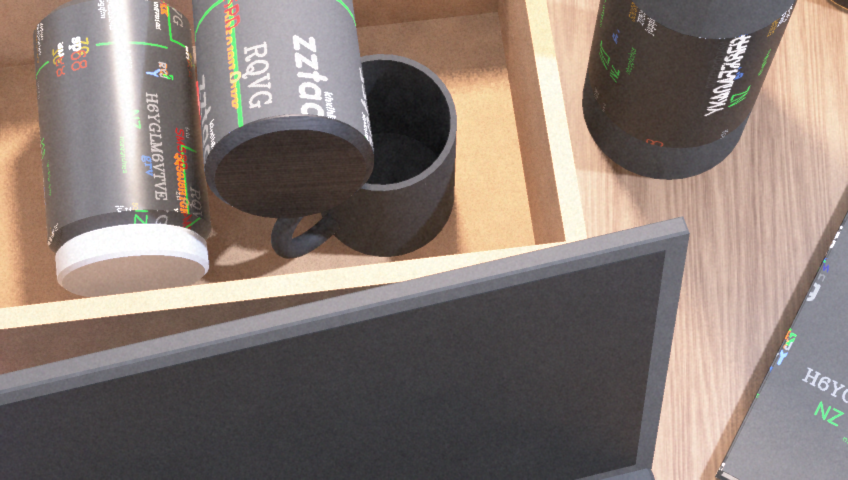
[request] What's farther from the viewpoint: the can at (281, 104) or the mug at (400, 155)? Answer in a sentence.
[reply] The mug sits farther back.
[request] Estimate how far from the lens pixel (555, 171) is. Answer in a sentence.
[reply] I'd say 74.3 cm.
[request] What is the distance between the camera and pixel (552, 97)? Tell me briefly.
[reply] 75.6 cm.
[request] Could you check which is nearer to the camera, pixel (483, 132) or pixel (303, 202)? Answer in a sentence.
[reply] Pixel (303, 202) is in front.
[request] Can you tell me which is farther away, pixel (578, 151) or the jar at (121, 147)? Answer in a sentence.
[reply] My answer is pixel (578, 151).
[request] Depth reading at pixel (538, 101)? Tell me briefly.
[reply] Somewhere near 77.0 cm.
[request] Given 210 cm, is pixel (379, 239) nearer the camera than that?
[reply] yes
